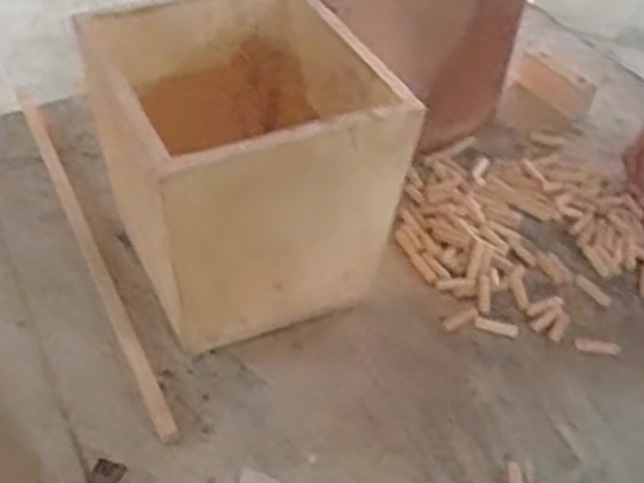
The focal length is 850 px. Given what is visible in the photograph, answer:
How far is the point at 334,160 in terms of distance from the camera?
0.682 m

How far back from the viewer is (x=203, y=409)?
2.455 ft

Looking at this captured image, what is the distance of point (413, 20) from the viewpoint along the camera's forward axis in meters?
0.921

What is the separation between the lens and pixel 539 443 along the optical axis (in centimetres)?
74.3

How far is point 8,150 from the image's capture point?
1.025 m

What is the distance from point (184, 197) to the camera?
2.097 ft

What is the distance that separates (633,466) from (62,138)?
724mm

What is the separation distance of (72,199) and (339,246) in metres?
0.371

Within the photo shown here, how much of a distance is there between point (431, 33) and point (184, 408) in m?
0.489

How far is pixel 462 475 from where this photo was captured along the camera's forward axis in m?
0.721

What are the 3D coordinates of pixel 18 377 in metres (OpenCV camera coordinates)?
(-0.278, 0.124, 0.759)

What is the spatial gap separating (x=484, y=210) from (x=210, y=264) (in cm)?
38.7

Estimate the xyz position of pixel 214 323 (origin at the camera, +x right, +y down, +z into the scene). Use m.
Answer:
(-0.097, 0.074, 0.760)

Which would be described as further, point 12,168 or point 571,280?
point 12,168

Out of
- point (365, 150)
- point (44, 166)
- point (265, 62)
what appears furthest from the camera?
point (44, 166)

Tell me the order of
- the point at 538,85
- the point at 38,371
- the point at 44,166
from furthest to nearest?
1. the point at 538,85
2. the point at 44,166
3. the point at 38,371

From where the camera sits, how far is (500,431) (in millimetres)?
755

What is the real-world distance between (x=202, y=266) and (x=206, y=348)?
0.137 meters

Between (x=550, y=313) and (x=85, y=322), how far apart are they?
45.7 centimetres

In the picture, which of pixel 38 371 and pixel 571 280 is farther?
pixel 571 280

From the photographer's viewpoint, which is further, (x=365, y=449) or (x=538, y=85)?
(x=538, y=85)

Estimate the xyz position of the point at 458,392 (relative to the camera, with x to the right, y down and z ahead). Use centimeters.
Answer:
(12.4, 13.9, 78.7)

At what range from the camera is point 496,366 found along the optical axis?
809mm
